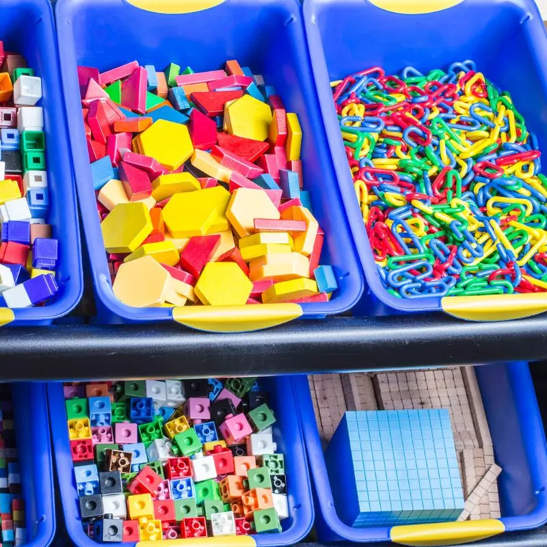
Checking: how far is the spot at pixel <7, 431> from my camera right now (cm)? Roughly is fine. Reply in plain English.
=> Its depth is about 111 centimeters.
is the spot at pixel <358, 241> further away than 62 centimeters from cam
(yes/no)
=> yes
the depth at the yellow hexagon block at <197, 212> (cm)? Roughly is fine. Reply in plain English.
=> Depth: 108 centimeters.
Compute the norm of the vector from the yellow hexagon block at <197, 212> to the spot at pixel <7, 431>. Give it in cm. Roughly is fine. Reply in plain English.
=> Approximately 23 centimeters.
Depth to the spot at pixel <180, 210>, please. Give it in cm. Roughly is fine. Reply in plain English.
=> 108 centimeters.
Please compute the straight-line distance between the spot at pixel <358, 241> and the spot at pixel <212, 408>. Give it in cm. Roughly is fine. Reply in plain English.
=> The distance is about 18 centimeters.
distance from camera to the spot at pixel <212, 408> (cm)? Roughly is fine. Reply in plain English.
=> About 112 centimeters.
